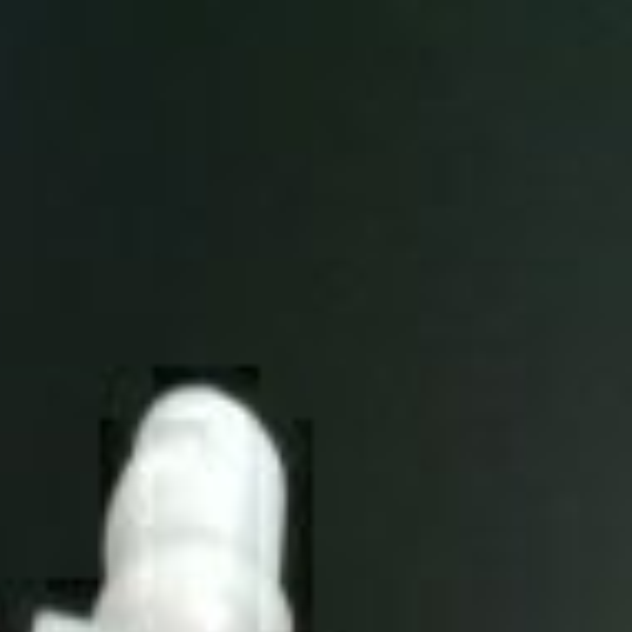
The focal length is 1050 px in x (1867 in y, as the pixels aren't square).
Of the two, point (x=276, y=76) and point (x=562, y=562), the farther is point (x=276, y=76).
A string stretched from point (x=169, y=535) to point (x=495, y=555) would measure 6 cm.
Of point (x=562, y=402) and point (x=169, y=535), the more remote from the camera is point (x=562, y=402).
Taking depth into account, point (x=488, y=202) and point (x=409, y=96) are 2 cm apart.
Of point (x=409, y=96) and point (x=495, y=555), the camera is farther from point (x=409, y=96).
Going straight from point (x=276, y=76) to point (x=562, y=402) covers 6 cm.
